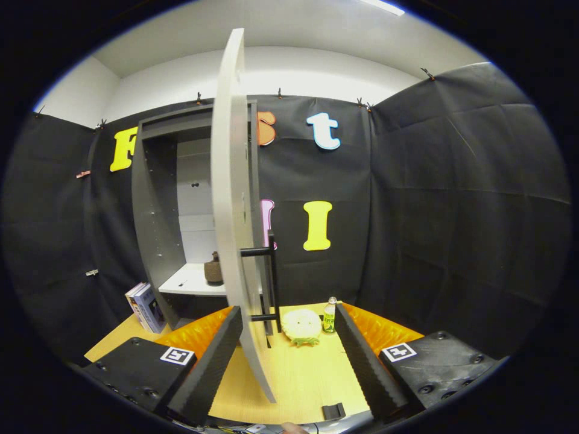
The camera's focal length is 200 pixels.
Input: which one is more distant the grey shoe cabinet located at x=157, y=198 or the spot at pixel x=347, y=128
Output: spot at pixel x=347, y=128
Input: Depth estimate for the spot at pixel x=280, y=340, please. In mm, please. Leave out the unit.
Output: 666
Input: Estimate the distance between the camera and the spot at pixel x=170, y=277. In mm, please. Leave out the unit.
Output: 624
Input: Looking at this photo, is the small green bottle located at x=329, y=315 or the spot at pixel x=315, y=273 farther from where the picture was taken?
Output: spot at pixel x=315, y=273
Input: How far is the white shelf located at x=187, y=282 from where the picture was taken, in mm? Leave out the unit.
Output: 595
